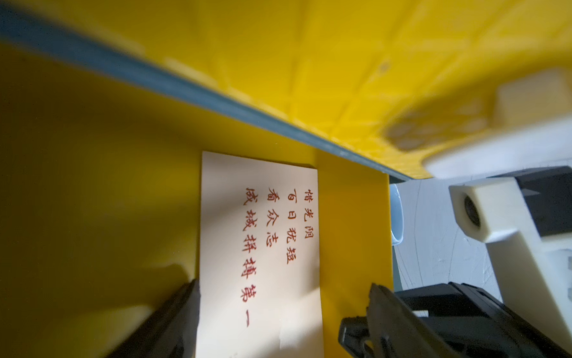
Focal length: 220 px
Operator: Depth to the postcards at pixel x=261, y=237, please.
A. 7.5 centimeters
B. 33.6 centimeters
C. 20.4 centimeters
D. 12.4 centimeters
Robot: D
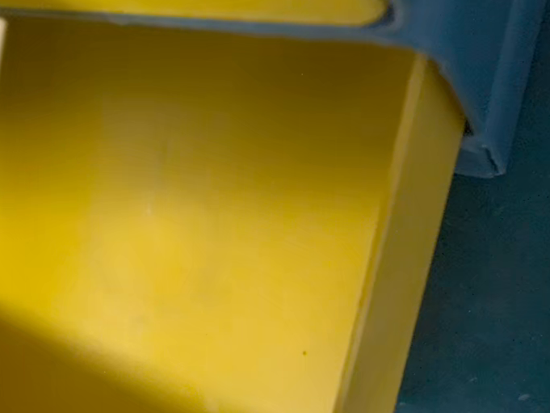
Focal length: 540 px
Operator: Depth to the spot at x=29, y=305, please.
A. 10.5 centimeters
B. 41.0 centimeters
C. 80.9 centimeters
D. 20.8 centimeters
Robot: D
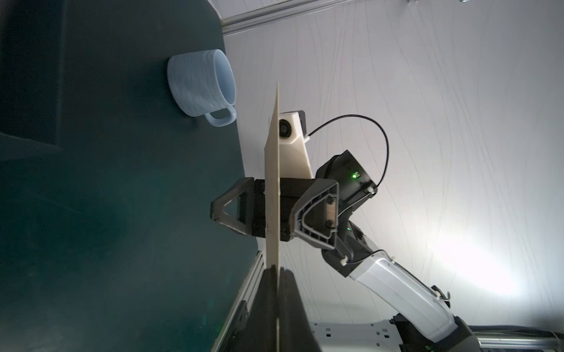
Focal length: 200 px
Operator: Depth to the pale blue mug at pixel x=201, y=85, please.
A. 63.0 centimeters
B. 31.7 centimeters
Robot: B
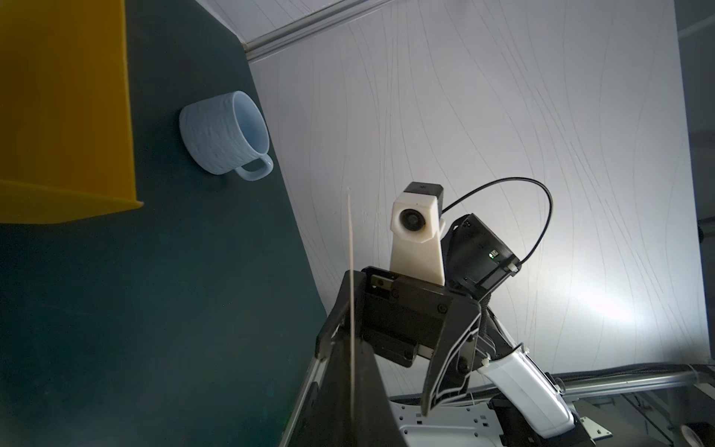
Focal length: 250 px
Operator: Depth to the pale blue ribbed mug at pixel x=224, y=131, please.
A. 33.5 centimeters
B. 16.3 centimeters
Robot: A
